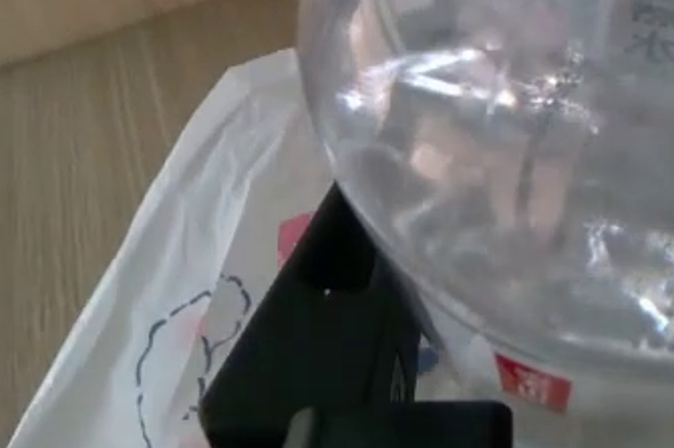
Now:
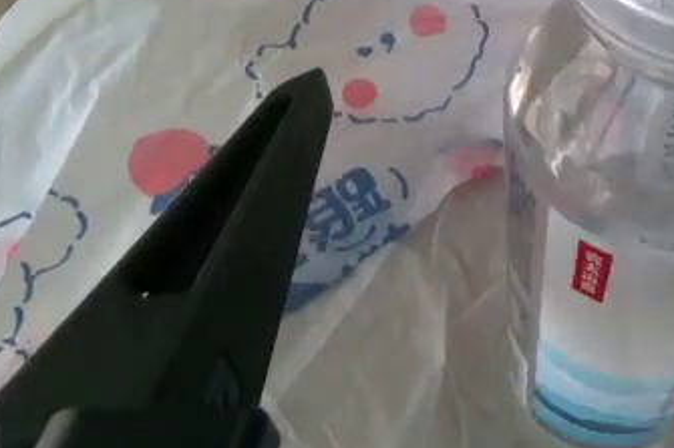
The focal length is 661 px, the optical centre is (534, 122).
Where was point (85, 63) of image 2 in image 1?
[242, 158]
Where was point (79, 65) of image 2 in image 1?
[238, 160]
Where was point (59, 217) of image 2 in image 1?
[229, 295]
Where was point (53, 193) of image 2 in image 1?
[223, 274]
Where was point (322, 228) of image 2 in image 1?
hidden
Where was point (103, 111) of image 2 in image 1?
[262, 200]
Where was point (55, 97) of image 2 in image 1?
[227, 189]
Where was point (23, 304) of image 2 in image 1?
[204, 375]
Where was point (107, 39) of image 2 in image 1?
[265, 135]
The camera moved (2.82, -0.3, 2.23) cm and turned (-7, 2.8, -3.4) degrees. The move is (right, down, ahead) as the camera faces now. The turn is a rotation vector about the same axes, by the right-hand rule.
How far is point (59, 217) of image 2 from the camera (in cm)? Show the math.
Same point in image 1: (229, 295)
Lens distortion: small
With the camera's turn undone = (229, 295) rotated by (7, -2.8, 3.4) degrees = (189, 195)
Shift in x = 189 - 59 = 130 px
Pixels from centre = 189 - 534 = -345 px
Depth = (focal length × move right - pixels from centre × move ahead) / shift = (661 × 2.82 - (-345) × 2.23) / 130 = (1864.02 - (-769.35)) / 130 = 2633.37 / 130 = 20.3 cm
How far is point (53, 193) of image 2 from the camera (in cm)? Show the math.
Same point in image 1: (223, 274)
Lens distortion: small
With the camera's turn undone = (223, 274) rotated by (7, -2.8, 3.4) degrees = (183, 174)
Shift in x = 183 - 53 = 130 px
Pixels from centre = 183 - 534 = -351 px
Depth = (focal length × move right - pixels from centre × move ahead) / shift = (661 × 2.82 - (-351) × 2.23) / 130 = (1864.02 - (-782.73)) / 130 = 2646.75 / 130 = 20.4 cm
